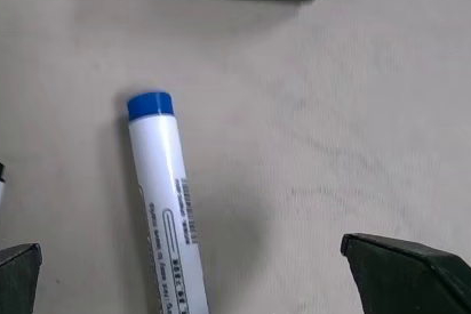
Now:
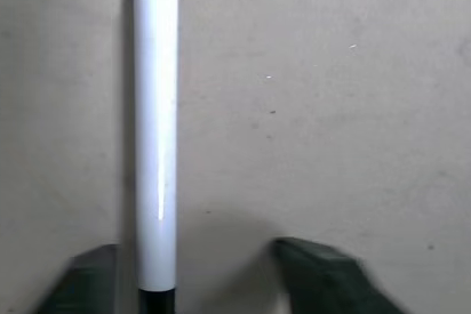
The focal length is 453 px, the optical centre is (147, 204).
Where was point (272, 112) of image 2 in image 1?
[56, 285]
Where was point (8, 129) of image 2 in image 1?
out of view
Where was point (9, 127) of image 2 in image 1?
out of view
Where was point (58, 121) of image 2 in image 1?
out of view
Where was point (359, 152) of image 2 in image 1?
out of view
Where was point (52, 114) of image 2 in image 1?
out of view
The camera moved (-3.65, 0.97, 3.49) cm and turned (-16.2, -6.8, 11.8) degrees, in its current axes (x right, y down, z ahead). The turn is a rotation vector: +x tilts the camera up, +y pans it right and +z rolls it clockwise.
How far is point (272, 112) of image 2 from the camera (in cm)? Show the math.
Same point in image 1: (56, 285)
Lens distortion: small
Corrected for the turn = (56, 285) rotated by (16.2, 6.8, -11.8) degrees = (117, 167)
Disparity in x = 117 - 272 = -155 px
Pixels from centre = 117 - 147 = -30 px
Depth = (focal length × move right - pixels from centre × move ahead) / disparity = (453 × (-3.65) - (-30) × 3.49) / (-155) = (-1653.45 - (-104.7)) / (-155) = -1548.75 / (-155) = 10.0 cm
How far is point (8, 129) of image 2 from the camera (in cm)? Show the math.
Same point in image 1: out of view, so can't triangulate
Depth ≈ 10.8 cm
